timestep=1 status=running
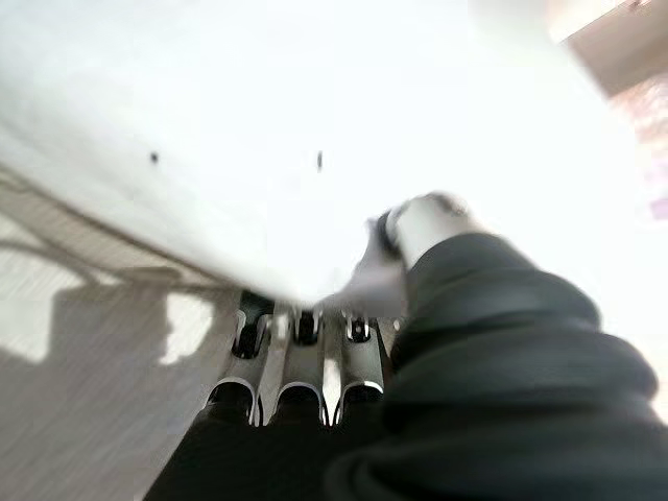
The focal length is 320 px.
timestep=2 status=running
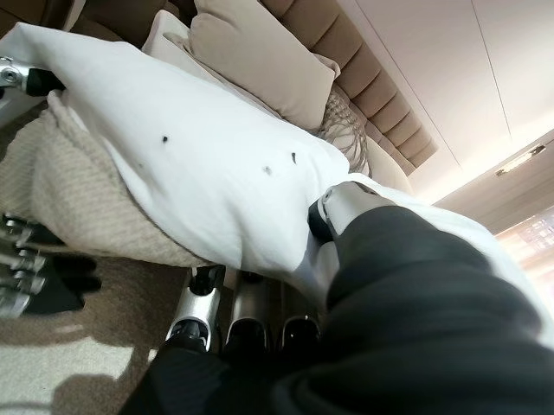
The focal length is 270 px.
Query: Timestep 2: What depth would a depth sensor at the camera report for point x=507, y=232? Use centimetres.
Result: approximately 194.0 centimetres
